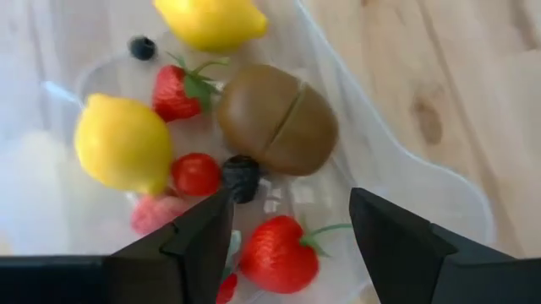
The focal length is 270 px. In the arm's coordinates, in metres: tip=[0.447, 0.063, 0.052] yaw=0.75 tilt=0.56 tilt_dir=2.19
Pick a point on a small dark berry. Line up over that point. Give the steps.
Small dark berry: pixel (243, 178)
Where the gripper would land: (282, 205)
Error right in the image ≈ -0.024 m
Error up in the image ≈ 0.014 m
Image right, in the arm's axes = (cos(yaw), sin(yaw)) = (cos(0.75), sin(0.75)) = (0.732, 0.682)
Image up, in the arm's axes = (-sin(yaw), cos(yaw)) = (-0.682, 0.732)
Move = error right * image right + error up * image up = -0.024 * (0.732, 0.682) + 0.014 * (-0.682, 0.732) = (-0.027, -0.006) m
Goal = tip + move = (0.447, 0.063) + (-0.027, -0.006) = (0.420, 0.057) m
Length of the move = sqrt((-0.027)^2 + (-0.006)^2) = 0.028 m
Already lined up (within 0.02 m)? 0.028 >= 0.02, so no
